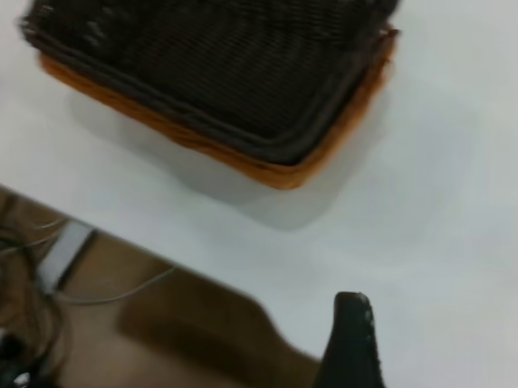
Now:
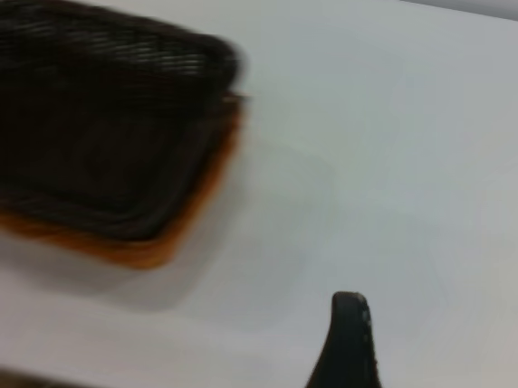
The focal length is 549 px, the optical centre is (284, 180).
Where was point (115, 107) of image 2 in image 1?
[267, 27]
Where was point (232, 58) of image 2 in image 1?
out of view
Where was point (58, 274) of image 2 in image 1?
[204, 182]
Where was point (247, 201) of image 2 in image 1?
[385, 137]
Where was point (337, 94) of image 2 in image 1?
[497, 33]
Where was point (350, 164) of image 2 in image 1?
[499, 111]
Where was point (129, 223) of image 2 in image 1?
[275, 148]
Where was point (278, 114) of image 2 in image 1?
[429, 49]
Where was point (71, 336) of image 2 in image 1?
[211, 239]
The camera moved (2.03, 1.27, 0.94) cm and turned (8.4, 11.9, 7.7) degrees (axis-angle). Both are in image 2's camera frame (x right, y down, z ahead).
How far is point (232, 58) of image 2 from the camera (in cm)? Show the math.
In image 1: out of view, so can't triangulate
Estimated depth ~ 48.8 cm
